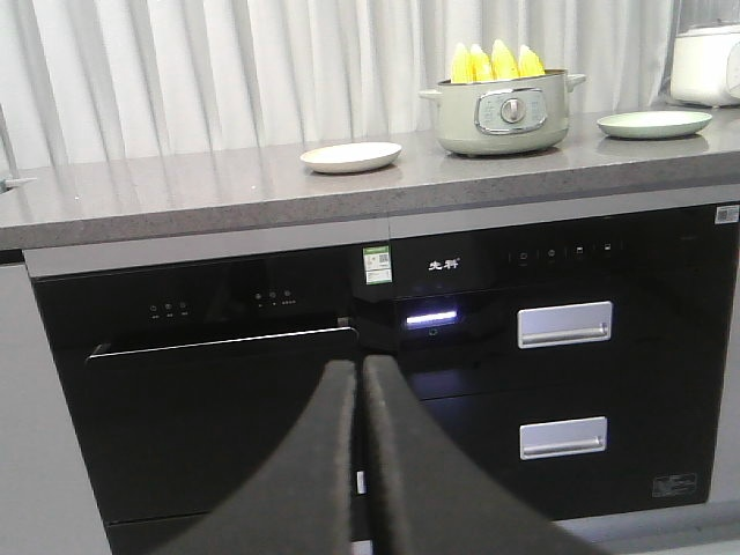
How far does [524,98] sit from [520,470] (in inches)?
27.23

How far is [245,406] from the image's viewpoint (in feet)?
3.37

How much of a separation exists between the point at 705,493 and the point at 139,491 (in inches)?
43.25

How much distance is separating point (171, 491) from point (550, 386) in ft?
2.37

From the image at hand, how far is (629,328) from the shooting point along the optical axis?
102.5 centimetres

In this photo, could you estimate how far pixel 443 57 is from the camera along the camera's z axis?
4.795ft

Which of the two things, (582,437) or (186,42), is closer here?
(582,437)

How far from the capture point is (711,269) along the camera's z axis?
0.99 meters

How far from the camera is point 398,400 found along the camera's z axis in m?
0.10

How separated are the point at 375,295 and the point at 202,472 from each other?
0.46 meters

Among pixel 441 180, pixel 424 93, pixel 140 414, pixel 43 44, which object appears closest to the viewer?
pixel 441 180

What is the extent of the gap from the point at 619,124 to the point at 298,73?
0.78 meters

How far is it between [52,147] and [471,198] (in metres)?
1.15

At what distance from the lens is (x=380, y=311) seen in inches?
38.94

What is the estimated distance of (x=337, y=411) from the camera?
9.4 centimetres

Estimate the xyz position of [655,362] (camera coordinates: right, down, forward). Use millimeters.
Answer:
(537, 194, 1050)

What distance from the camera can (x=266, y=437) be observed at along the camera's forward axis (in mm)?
1052

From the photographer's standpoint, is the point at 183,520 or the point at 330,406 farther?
the point at 183,520

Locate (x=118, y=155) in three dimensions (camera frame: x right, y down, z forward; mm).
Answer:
(-623, -260, 1525)

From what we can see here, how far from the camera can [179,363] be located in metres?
0.99

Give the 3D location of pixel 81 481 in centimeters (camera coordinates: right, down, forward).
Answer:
(-49.8, 41.1, 105.8)

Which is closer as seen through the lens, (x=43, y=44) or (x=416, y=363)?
(x=416, y=363)

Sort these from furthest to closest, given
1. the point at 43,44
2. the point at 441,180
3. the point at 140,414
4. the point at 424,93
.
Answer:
the point at 43,44 > the point at 424,93 > the point at 140,414 > the point at 441,180
